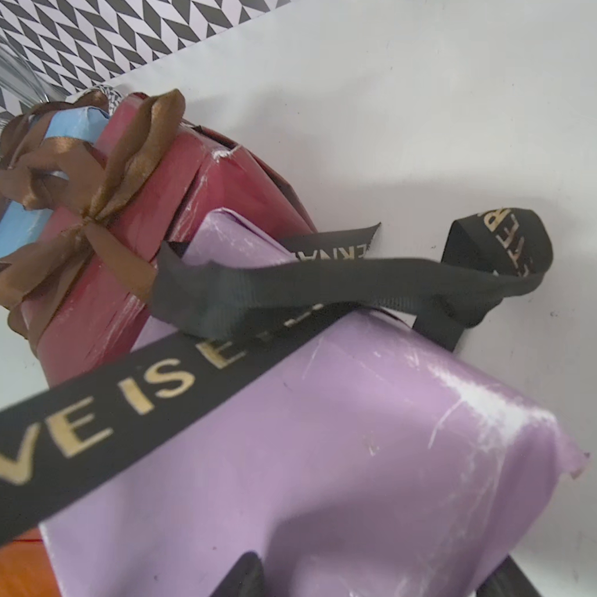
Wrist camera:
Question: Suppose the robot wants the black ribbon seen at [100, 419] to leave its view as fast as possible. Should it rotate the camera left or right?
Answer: right

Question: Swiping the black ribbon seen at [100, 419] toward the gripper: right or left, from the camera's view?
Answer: right

